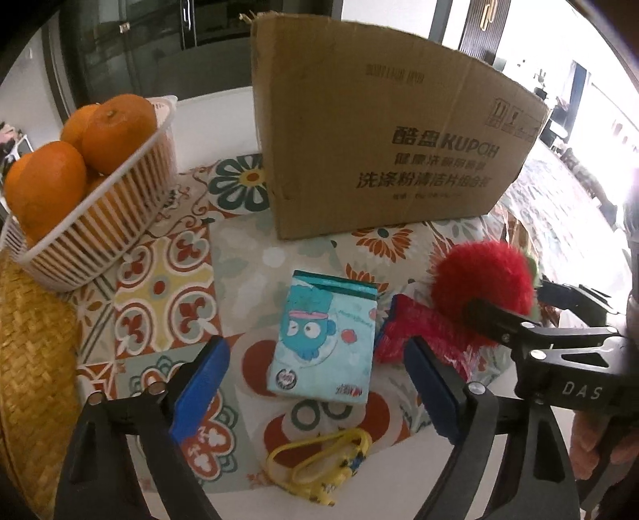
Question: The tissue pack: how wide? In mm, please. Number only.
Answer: 51

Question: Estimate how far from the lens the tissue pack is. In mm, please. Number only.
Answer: 123

